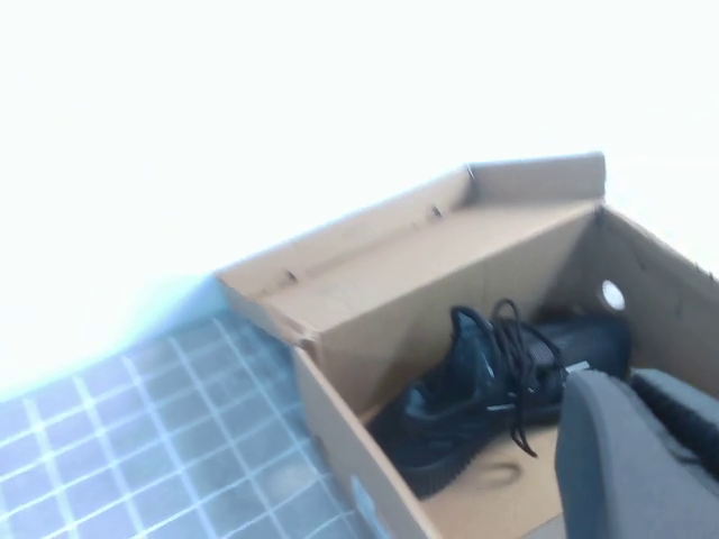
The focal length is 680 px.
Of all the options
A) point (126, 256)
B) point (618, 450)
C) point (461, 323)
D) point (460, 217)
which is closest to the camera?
point (618, 450)

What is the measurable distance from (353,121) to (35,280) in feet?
1.06

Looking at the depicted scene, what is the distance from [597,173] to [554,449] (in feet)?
0.82

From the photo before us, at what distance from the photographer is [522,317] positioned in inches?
25.34

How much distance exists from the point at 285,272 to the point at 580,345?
30.1 centimetres

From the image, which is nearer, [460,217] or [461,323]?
[461,323]

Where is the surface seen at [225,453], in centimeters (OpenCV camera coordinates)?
(-11.8, 15.2, 61.5)

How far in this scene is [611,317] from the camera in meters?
0.64

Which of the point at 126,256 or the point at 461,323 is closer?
the point at 461,323

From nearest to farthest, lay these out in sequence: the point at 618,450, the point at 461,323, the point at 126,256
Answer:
the point at 618,450 < the point at 461,323 < the point at 126,256

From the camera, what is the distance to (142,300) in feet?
2.20

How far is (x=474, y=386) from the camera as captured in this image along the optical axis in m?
0.54

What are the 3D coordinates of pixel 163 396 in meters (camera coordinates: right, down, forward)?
(-0.188, 0.110, 0.668)

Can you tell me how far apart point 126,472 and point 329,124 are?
37.0 cm

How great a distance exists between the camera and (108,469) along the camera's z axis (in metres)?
0.61

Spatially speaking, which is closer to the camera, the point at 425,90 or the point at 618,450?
the point at 618,450

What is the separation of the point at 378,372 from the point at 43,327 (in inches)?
12.39

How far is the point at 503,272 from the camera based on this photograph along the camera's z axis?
590 millimetres

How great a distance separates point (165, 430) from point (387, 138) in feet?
1.18

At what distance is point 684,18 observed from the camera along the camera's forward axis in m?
0.82

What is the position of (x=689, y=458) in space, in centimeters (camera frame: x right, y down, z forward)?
(4.0, 2.1, 8.3)

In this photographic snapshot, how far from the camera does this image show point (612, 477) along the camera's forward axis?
0.08 meters

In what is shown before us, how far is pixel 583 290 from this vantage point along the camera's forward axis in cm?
67.1
